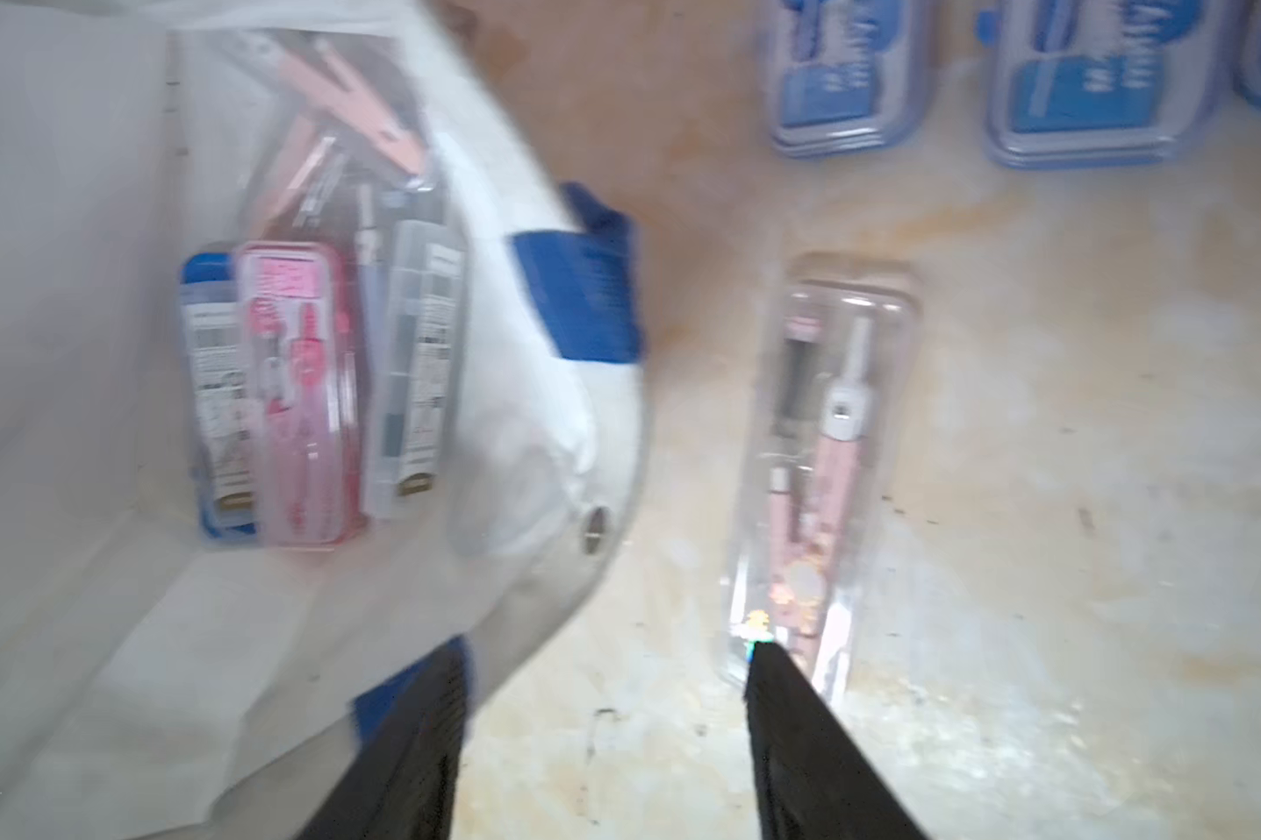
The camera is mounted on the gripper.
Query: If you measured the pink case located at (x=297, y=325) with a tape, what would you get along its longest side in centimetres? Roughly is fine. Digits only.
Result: 15
